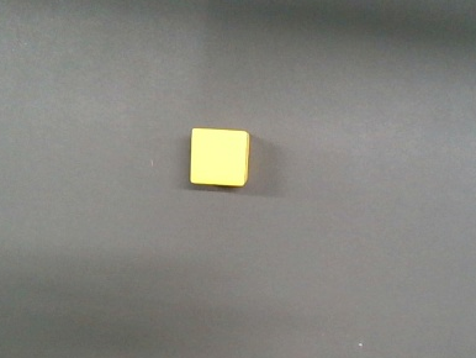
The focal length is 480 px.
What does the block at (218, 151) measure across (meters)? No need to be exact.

0.05 m

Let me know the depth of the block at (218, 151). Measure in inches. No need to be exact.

17 in

